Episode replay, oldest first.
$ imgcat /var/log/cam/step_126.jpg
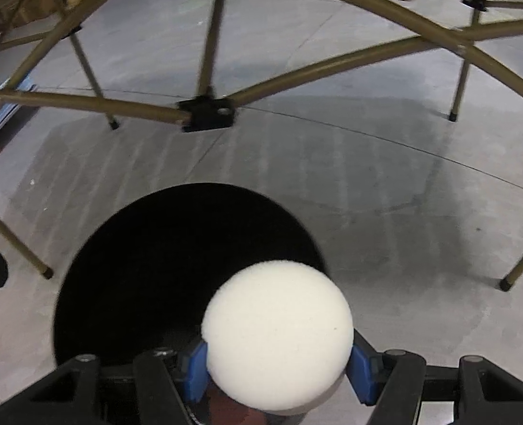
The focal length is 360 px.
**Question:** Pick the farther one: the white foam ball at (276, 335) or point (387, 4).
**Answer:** point (387, 4)

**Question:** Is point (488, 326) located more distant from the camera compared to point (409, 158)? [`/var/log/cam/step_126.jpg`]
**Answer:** nope

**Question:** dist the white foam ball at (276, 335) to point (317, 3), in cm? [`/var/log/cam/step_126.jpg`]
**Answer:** 143.0

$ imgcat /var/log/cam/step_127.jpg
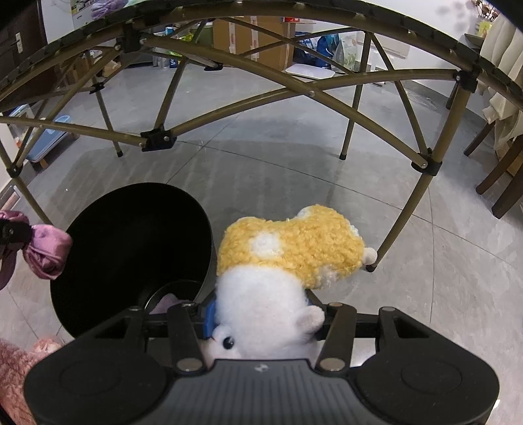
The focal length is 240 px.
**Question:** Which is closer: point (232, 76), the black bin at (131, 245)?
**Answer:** black bin at (131, 245)

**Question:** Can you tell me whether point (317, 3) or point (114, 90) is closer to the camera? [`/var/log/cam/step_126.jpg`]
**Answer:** point (114, 90)

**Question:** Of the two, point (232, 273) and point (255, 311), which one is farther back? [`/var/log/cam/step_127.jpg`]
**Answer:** point (232, 273)

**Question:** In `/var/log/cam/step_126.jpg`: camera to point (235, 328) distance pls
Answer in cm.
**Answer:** 11.1

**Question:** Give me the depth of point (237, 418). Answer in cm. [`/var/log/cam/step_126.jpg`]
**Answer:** 38.6

